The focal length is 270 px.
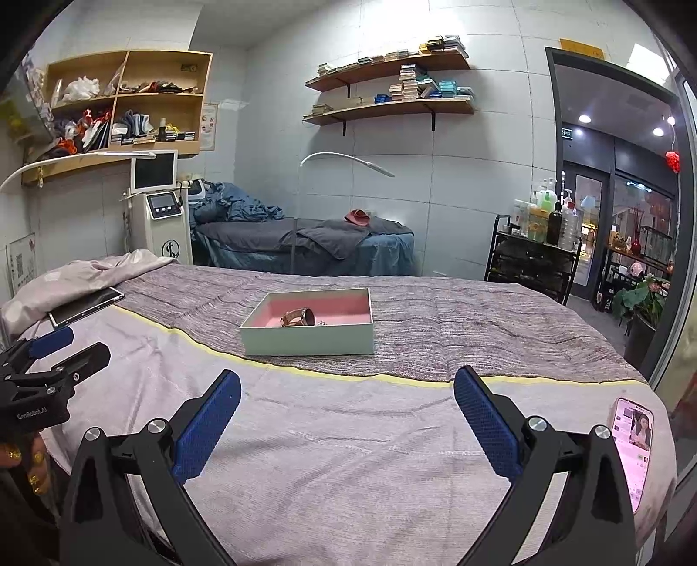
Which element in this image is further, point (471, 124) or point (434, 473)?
point (471, 124)

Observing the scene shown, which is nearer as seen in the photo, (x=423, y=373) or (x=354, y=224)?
(x=423, y=373)

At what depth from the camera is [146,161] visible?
1.186 metres

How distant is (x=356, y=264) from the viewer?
3.748 feet

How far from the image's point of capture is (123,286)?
0.595 m

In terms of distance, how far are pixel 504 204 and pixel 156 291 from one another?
155.9 centimetres

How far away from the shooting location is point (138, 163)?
1.141 m

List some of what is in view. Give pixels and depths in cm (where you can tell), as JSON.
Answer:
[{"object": "tablet", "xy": [87, 307]}, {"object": "pale green box", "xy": [305, 342], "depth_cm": 37.4}, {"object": "lit phone", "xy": [634, 449]}, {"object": "rose-gold watch", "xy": [299, 317]}]

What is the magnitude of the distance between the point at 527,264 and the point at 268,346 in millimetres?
899

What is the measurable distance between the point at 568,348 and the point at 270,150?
2.629 metres

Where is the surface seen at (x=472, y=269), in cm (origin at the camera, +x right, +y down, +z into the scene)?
(71.5, -13.7, 142.2)

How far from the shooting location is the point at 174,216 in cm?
135.5

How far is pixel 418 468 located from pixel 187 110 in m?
2.352

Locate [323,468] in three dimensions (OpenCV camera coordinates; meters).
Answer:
(-0.022, 0.151, 0.195)

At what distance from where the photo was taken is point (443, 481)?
0.171m

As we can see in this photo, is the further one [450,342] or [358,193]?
[358,193]

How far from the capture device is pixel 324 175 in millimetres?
1908

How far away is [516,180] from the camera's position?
43.89 inches
